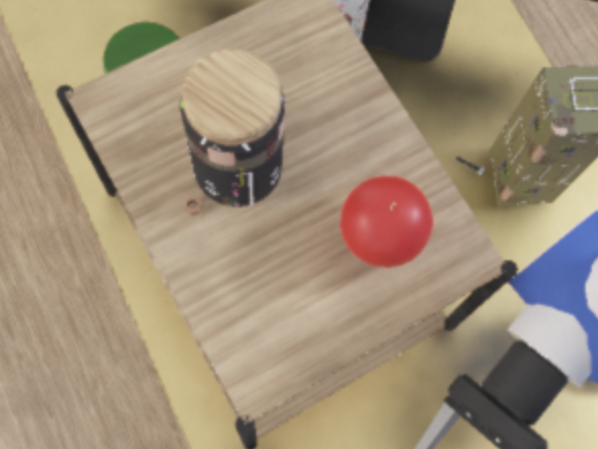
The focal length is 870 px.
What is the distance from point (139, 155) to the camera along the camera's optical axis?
2.378 feet

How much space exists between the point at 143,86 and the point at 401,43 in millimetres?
399

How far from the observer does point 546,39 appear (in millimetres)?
1904

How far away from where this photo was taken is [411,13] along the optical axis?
41.18 inches

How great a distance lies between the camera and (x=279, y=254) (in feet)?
2.310

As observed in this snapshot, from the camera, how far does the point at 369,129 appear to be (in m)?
0.740

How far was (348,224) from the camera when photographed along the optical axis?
66.1 cm

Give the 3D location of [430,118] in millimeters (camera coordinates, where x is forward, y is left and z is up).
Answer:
(1016, -155, 125)

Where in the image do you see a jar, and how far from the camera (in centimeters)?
[234, 126], 58.0 centimeters

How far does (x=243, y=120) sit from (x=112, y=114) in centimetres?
19.5

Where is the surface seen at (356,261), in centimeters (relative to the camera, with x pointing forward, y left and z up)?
(70.5, -4.7, -2.9)

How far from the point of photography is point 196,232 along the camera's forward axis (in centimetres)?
70.7

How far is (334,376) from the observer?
91.5cm
